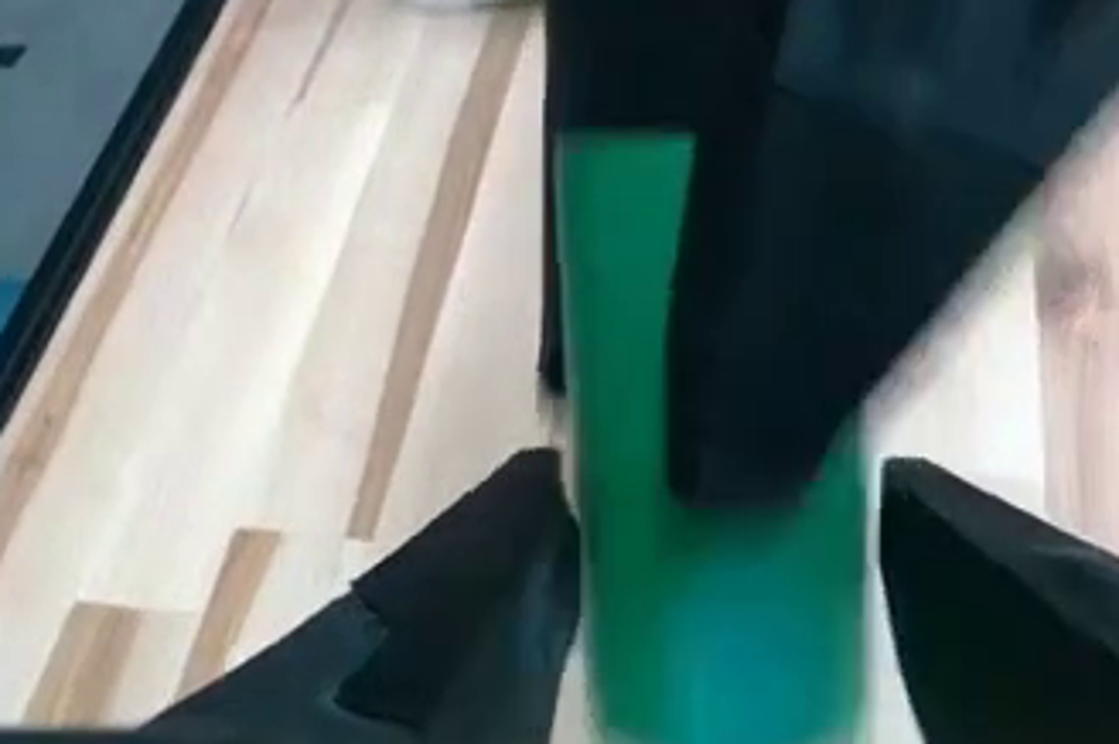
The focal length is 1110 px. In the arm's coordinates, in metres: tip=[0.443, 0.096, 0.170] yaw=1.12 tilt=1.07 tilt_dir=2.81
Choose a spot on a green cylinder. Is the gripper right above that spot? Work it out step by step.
Green cylinder: at (724, 592)
Spot straight below the gripper: (740, 501)
Error right in the image ≈ -0.001 m
Error up in the image ≈ -0.011 m
Image right, in the arm's axes = (cos(yaw), sin(yaw)) = (cos(1.12), sin(1.12)) = (0.436, 0.900)
Image up, in the arm's axes = (-sin(yaw), cos(yaw)) = (-0.900, 0.436)
Move = error right · image right + error up · image up = -0.001 · (0.436, 0.900) + (-0.011) · (-0.900, 0.436) = (0.009, -0.006) m
Goal = tip + move = (0.443, 0.096) + (0.009, -0.006) = (0.452, 0.090) m
Length of the move = √(0.009² + (-0.006)²) = 0.011 m
Lined up (within 0.02 m)? 0.011 < 0.02, so yes
